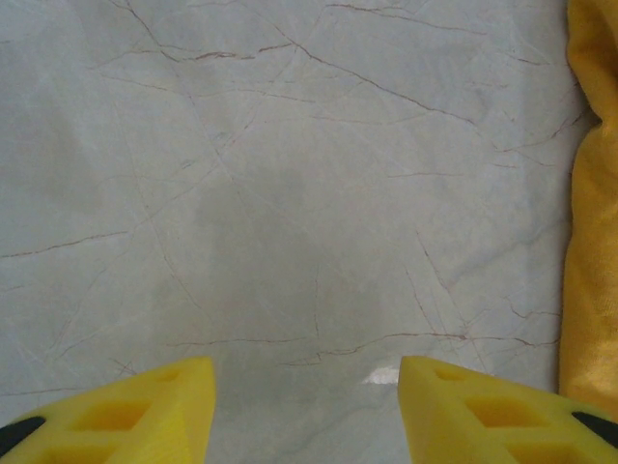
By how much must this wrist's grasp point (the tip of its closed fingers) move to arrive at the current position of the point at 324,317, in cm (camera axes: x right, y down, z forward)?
(0.6, -1.0, 2.1)

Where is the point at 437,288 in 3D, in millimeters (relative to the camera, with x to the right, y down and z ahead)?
(42, 17, 118)

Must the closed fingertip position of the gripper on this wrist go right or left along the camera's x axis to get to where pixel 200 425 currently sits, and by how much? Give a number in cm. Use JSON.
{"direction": "left", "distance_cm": 2.3}

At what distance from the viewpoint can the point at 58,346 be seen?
104 mm

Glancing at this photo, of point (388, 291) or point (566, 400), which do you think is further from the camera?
point (388, 291)

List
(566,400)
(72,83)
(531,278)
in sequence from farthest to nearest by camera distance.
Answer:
(531,278), (72,83), (566,400)

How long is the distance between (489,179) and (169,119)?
0.319ft

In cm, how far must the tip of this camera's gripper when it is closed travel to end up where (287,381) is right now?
2.3

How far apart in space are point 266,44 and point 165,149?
0.134 ft

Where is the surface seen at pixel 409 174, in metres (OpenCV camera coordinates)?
(0.032, -0.018, 0.114)

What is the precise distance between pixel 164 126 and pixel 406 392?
9.3 cm

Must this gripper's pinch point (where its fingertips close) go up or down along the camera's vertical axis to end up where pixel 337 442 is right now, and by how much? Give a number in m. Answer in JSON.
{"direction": "down", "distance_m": 0.030}

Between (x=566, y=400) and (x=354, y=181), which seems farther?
(x=354, y=181)

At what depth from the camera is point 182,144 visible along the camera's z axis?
0.345 feet

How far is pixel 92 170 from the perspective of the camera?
10.2 cm

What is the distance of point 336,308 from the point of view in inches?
4.49

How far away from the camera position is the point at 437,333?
0.12 meters

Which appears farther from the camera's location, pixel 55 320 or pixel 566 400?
pixel 55 320

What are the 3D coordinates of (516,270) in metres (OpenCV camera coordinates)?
(0.068, 0.012, 0.121)

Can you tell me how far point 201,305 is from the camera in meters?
0.11

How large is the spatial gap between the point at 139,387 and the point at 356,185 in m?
0.08

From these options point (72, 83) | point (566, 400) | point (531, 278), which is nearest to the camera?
point (566, 400)

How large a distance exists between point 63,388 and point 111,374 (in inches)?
0.52

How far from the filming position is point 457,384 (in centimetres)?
7.4

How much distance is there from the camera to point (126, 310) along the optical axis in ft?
0.35

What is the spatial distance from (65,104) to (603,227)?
157 millimetres

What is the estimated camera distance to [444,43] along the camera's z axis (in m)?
0.11
